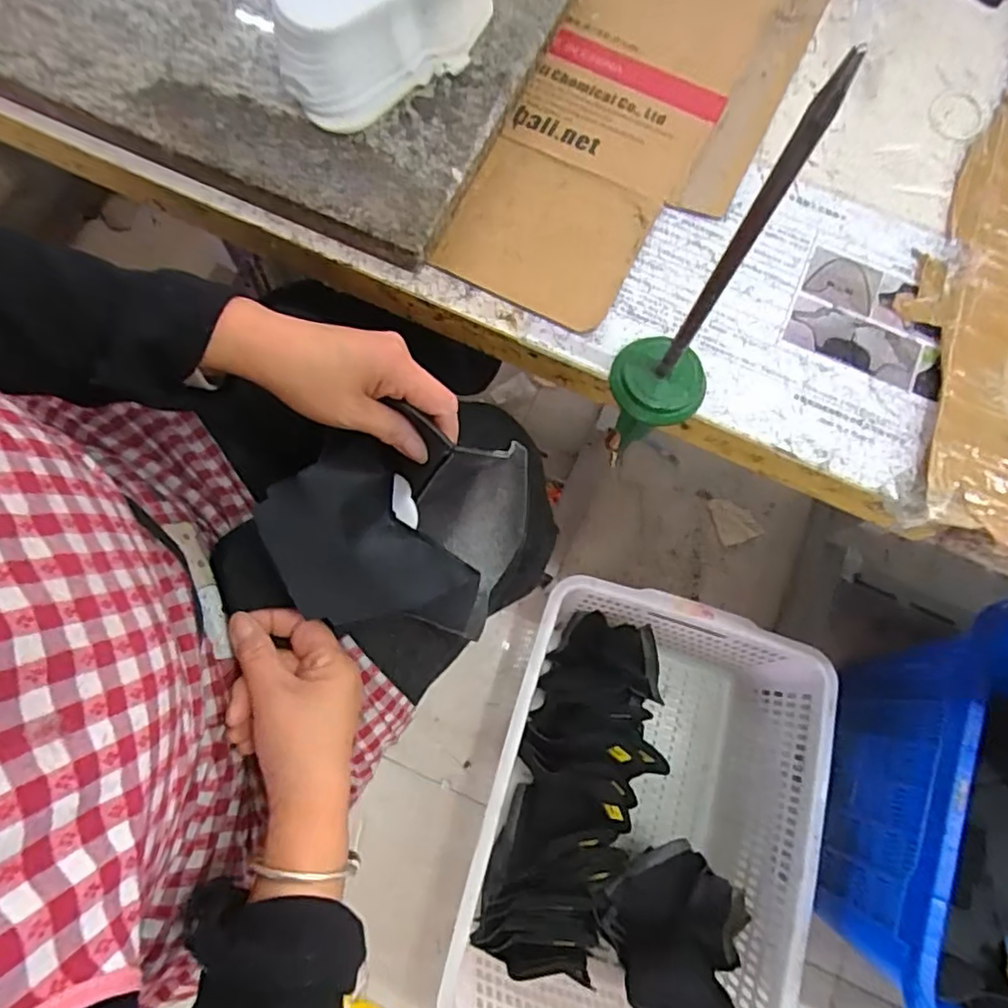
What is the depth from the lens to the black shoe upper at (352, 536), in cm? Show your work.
Edge pixels: (221, 538), (518, 552)
Real size across the line of sight: about 19.7 cm
Size in pixels = sqrt((518 - 221)^2 + (552 - 538)^2) = 297 px
Focal length: about 630 px
Depth = focal length * real size / size in pixels = 630 * 19.7 / 297 = 41.8 cm
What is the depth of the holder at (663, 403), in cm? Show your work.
Edge pixels: (691, 349), (615, 455)
Real size across the line of sight: about 9.0 cm
Size in pixels = sqrt((691 - 615)^2 + (455 - 349)^2) = 130 px
Depth = focal length * real size / size in pixels = 630 * 9.0 / 130 = 43.6 cm
